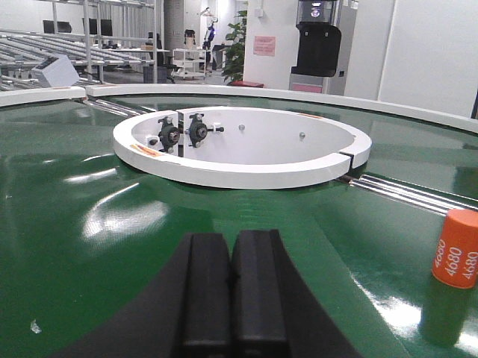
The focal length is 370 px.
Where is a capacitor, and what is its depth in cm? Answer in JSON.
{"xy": [455, 249], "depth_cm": 39.2}
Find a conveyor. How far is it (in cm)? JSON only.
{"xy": [89, 246], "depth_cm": 43.1}
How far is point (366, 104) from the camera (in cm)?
147.3
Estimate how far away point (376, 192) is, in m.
0.650
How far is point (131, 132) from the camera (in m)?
0.816
